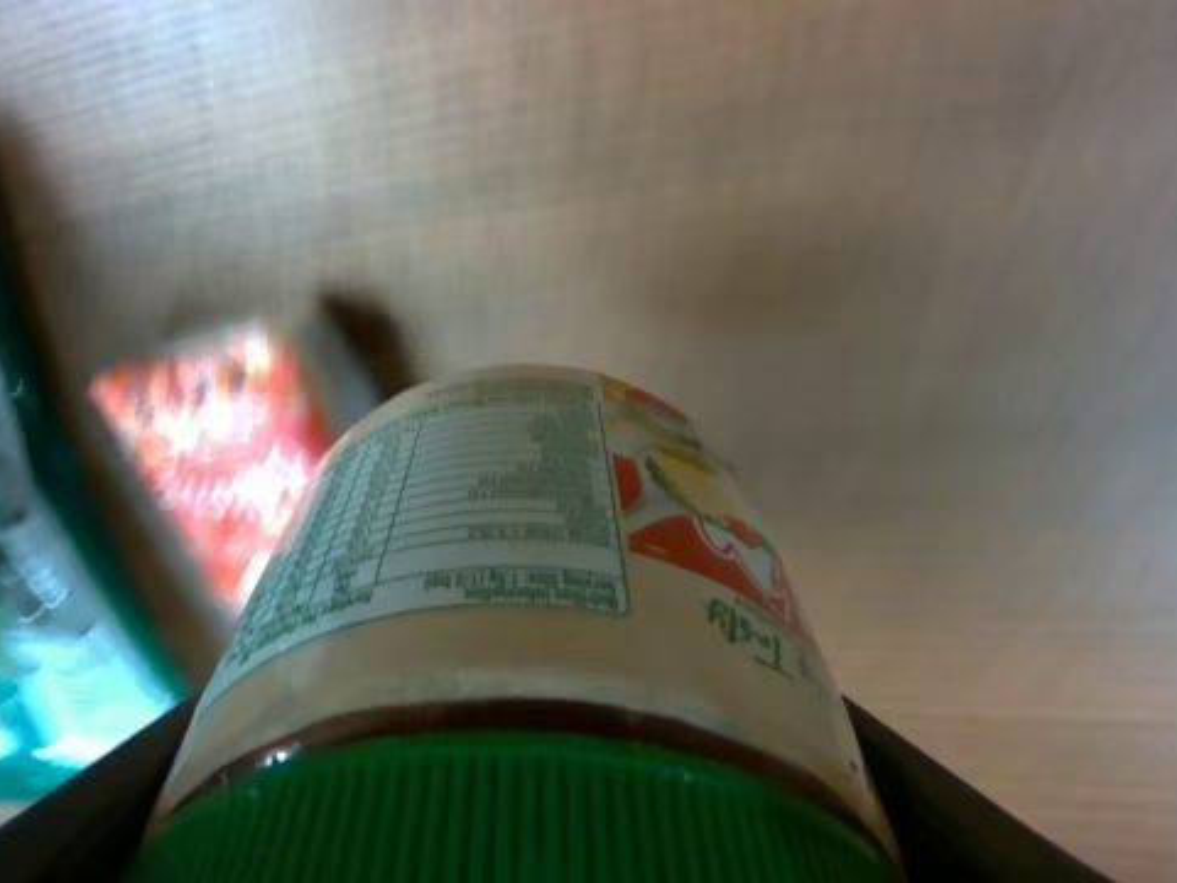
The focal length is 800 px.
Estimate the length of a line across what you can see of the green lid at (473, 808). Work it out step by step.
Actual span ≈ 4.8 cm
Edges: (185, 808), (820, 808)
Apparent span = 820 - 185 = 635 px
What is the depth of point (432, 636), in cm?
6.4
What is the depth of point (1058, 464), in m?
0.15
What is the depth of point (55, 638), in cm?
23.6
